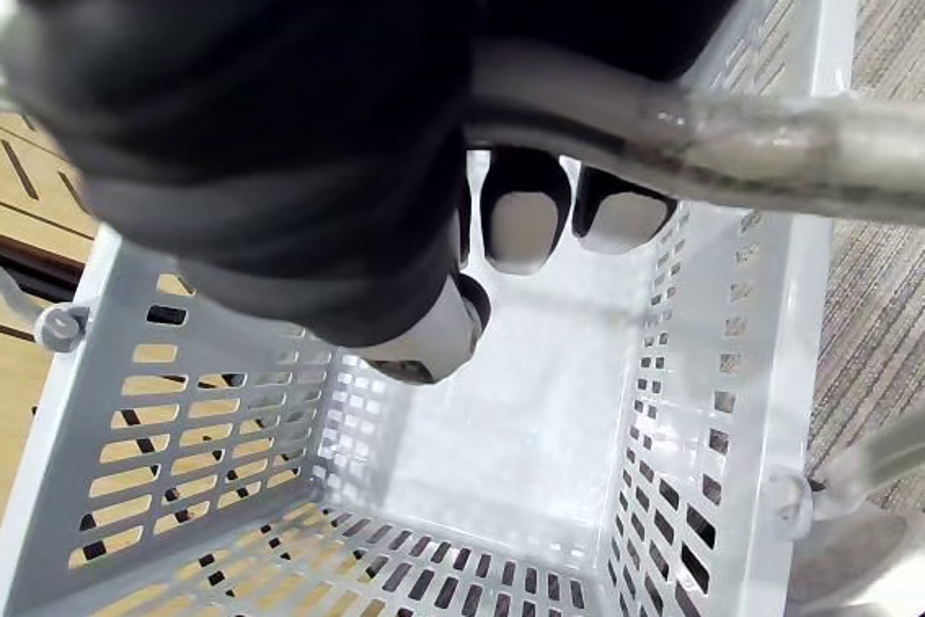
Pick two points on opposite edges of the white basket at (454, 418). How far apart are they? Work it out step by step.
Physical size ≈ 27.0 cm
Edge pixels: (36, 418), (808, 418)
Size in pixels = 808 − 36 = 772 px
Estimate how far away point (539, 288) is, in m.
0.355
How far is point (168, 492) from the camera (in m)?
0.246
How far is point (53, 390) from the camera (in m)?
0.194
